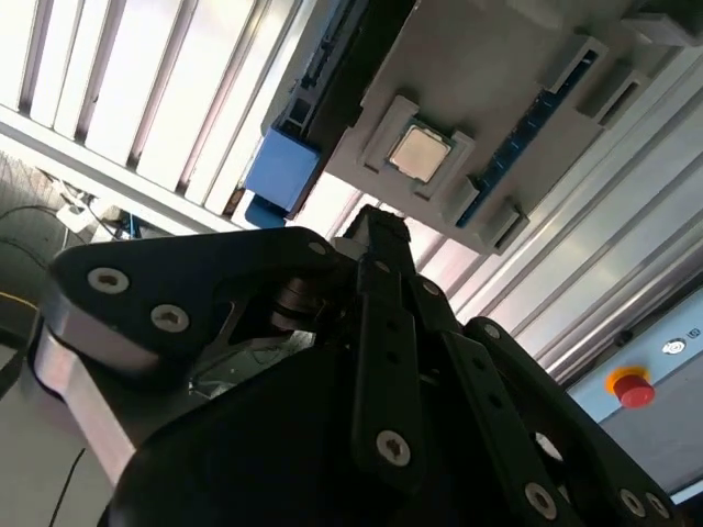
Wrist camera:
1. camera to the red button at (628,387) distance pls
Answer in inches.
14.6 in
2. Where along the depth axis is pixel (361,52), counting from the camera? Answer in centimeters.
14.7 cm
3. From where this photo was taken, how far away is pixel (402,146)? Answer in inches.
11.7 in
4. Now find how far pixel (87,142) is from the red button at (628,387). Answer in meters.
0.483 m
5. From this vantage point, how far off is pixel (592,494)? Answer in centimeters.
8.3 cm
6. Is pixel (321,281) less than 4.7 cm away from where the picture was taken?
no
